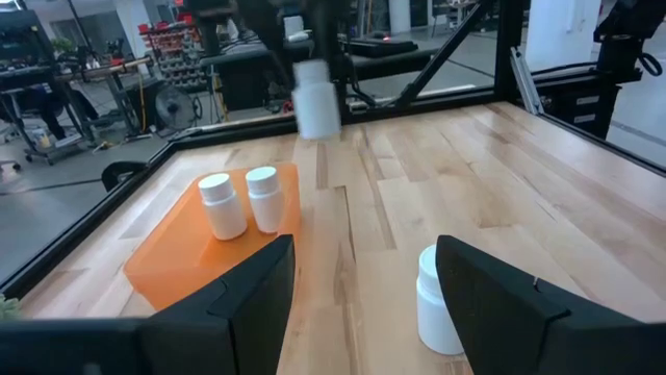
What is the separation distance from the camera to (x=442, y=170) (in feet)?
1.445

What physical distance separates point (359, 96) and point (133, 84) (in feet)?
9.913

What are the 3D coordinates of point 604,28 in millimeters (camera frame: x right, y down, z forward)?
(534, -324, 664)

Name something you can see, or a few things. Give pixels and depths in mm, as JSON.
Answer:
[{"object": "basket", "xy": [178, 250], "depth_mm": 336}]

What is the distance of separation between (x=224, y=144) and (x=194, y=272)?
0.472m

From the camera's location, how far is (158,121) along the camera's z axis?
3.038 metres

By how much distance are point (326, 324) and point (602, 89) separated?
0.767 metres

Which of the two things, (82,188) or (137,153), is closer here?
(82,188)

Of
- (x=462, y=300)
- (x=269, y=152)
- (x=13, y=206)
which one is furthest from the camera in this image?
(x=13, y=206)

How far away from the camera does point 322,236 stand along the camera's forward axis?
0.359 m

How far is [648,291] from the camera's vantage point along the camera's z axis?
0.815 feet

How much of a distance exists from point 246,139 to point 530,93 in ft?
1.809

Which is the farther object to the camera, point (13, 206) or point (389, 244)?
point (13, 206)

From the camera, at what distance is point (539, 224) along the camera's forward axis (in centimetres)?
32.8

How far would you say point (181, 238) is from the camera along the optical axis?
0.343m

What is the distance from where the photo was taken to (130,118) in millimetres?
3009

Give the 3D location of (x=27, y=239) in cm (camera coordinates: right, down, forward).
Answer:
(-173.5, 26.9, 187.6)

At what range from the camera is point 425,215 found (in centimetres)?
36.5
